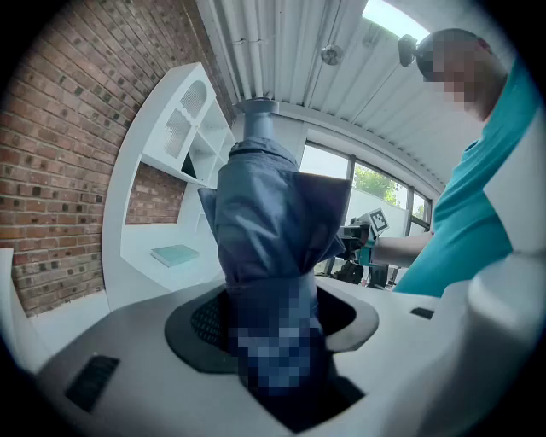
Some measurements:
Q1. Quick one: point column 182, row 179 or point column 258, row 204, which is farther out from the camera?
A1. point column 182, row 179

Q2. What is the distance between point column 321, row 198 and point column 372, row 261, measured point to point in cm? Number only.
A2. 37.8

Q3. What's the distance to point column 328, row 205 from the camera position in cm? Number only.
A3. 7.6

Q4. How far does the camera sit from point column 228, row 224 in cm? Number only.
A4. 7.8

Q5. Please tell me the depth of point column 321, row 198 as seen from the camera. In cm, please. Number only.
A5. 7.8

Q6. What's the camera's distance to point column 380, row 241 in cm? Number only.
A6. 30.9

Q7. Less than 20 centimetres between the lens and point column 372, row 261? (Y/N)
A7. N.

